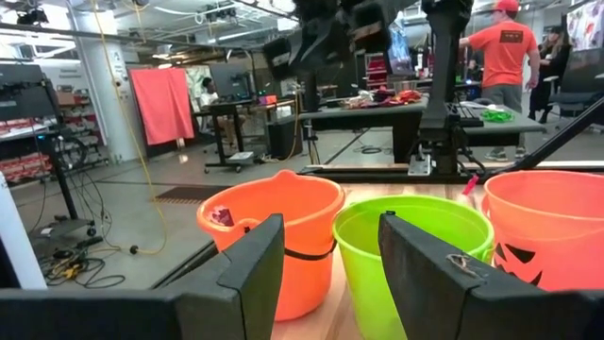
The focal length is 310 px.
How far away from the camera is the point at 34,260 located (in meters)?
1.33

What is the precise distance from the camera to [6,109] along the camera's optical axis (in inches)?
84.75

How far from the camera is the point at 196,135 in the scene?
553.2cm

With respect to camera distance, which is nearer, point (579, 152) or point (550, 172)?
point (550, 172)

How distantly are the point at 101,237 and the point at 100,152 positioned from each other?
2902mm

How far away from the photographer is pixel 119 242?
265.0 cm

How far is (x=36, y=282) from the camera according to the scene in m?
1.35

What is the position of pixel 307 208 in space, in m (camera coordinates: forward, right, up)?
(0.417, 0.003, -0.048)

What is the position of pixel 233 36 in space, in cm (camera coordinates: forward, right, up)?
(540.9, -126.4, 242.9)

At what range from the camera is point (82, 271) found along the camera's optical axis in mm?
2242

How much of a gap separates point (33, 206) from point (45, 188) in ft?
1.52

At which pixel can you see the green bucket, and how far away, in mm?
(436, 216), 347 mm

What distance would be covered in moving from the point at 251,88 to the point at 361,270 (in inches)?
163.36

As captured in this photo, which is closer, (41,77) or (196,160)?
(41,77)

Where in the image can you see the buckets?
(326, 255)

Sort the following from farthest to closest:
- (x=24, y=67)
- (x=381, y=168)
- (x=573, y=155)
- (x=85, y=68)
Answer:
(x=85, y=68) > (x=573, y=155) > (x=24, y=67) > (x=381, y=168)

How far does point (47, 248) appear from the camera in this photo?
101.44 inches

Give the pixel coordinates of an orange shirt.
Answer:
(505,47)

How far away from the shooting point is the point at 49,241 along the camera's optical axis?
8.687 feet

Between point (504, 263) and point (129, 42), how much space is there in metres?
6.24
